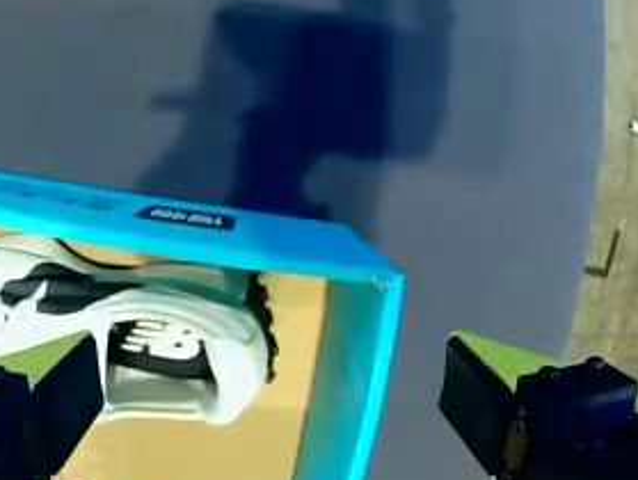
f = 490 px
Which object, the spot at pixel (234, 58) or the spot at pixel (261, 350), has more distance to the camera? the spot at pixel (234, 58)
Estimate the distance between the camera and the spot at pixel (142, 474). 0.376 meters
How far into the scene is the spot at pixel (85, 277), counting from the camera? 0.299 meters
The spot at pixel (179, 307) is less than 0.7 meters from camera, true? Reply YES or NO. YES
